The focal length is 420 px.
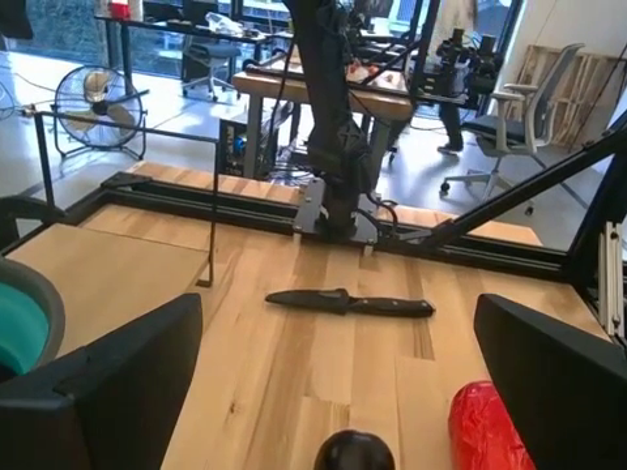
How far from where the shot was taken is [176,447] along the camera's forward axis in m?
0.33

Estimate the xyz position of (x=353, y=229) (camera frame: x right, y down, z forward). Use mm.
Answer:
(59, -9, 636)

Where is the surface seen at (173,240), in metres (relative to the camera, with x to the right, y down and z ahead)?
(-0.199, 0.008, 0.596)

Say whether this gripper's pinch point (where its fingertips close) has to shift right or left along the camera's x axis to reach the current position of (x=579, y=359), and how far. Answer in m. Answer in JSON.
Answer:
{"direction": "right", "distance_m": 0.037}

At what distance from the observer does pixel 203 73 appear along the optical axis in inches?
147.31

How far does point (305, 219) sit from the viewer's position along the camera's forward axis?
25.34 inches

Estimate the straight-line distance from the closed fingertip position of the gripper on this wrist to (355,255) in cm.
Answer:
51.7

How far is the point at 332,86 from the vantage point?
51.7 centimetres

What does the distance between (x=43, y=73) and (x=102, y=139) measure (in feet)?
4.31

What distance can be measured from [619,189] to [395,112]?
129.0 centimetres

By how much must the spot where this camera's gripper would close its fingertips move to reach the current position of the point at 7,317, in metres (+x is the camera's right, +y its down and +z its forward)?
(-0.224, 0.038, 0.182)

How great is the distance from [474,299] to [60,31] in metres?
4.53

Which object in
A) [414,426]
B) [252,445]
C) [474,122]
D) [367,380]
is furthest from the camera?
[474,122]

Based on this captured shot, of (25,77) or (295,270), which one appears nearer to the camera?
(295,270)

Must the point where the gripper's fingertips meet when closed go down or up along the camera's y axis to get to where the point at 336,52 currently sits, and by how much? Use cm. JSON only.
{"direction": "up", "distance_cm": 23.4}

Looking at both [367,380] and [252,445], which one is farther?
[367,380]

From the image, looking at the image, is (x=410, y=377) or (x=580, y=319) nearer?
(x=410, y=377)

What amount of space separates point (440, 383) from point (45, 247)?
0.45 metres

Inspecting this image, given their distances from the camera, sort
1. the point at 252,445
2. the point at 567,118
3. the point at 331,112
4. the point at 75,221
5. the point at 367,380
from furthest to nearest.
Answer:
the point at 567,118
the point at 75,221
the point at 331,112
the point at 367,380
the point at 252,445

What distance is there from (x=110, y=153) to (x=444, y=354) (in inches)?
123.59

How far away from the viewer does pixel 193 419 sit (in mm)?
351

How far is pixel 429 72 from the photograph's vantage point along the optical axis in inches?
83.07

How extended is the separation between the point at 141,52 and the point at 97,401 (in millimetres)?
4251

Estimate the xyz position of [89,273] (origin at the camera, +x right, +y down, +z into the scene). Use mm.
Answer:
(-232, 40, 433)

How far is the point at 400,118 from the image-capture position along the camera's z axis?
1769 millimetres

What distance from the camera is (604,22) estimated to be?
11.641 ft

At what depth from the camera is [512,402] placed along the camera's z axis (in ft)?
0.30
